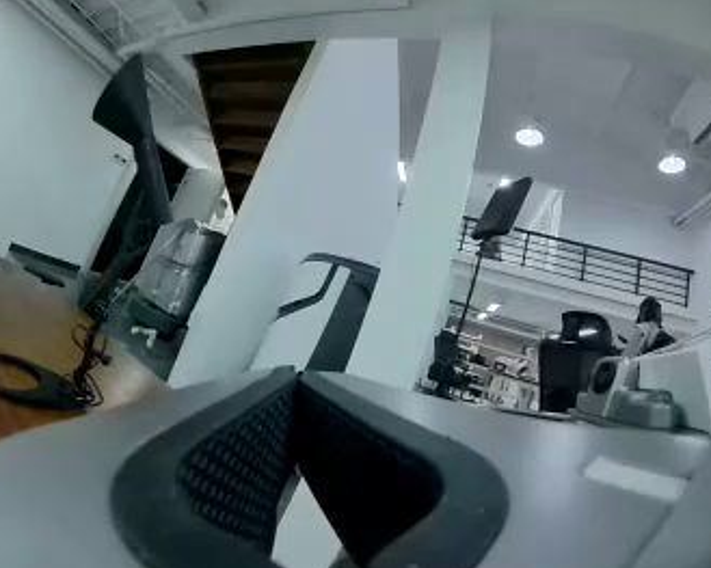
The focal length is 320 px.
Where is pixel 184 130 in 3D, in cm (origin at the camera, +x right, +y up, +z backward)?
(-245.3, 218.5, -394.6)

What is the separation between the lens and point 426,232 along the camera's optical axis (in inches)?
44.94

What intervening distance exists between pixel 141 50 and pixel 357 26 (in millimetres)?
2187

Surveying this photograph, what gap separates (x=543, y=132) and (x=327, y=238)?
316.9 centimetres

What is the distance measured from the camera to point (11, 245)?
7.580 feet

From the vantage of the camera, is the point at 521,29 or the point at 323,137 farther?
the point at 323,137

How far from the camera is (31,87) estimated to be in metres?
1.890

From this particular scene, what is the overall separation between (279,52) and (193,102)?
1.692 meters

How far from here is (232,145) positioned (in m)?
2.932

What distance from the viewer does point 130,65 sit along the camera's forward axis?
1.274ft

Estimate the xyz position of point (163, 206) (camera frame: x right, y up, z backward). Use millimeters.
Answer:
(-339, 129, -502)

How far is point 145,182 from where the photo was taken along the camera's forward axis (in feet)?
1.562

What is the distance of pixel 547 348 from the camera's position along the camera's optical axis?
174.9cm

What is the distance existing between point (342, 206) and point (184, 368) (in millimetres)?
1708

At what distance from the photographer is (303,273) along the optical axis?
5.804ft

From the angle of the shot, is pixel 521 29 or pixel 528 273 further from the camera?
pixel 528 273

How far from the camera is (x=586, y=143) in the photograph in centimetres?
351.1

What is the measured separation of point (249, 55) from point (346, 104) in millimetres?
983

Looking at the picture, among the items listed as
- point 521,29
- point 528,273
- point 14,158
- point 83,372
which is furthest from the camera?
point 528,273

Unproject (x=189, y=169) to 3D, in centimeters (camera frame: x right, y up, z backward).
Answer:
(-251.1, 169.3, -431.0)

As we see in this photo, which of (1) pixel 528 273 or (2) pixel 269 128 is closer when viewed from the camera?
(2) pixel 269 128

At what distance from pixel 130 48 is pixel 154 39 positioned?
415 millimetres

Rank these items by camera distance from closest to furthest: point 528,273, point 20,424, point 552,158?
point 20,424 → point 552,158 → point 528,273
